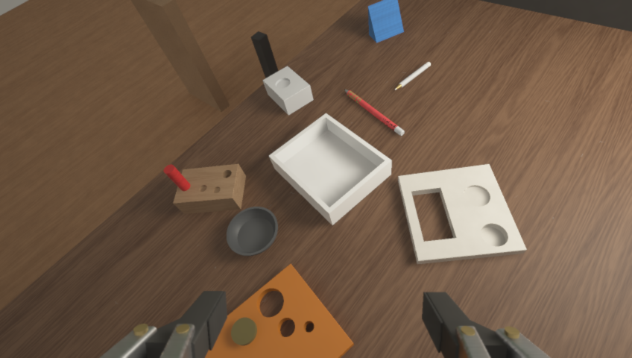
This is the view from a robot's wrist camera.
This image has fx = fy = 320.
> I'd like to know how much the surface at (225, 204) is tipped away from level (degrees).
Approximately 90°.
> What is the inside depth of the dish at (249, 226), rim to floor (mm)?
Approximately 15 millimetres.
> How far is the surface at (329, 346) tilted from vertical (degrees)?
Approximately 90°.
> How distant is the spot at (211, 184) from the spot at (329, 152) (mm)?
Approximately 184 millimetres.
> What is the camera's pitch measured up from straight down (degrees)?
Approximately 35°.
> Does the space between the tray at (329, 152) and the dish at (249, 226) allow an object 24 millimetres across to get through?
Yes.
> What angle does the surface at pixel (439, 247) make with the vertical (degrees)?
Approximately 90°.
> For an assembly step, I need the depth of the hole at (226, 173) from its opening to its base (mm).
Approximately 11 millimetres.
